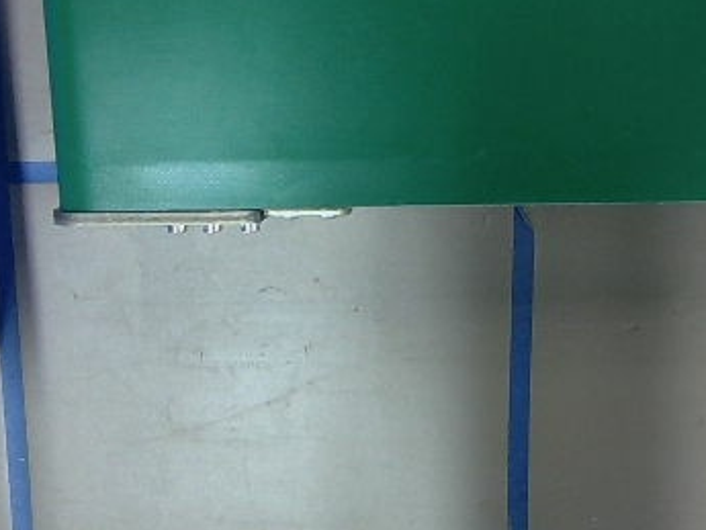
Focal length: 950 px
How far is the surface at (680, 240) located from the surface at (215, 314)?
22.0 cm.
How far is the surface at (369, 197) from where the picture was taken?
36.6 cm.
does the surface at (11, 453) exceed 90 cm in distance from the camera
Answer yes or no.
No.
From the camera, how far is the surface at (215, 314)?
45.3 cm.
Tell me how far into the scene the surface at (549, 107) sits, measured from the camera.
35.5 cm.
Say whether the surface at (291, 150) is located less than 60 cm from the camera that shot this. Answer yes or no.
Yes.
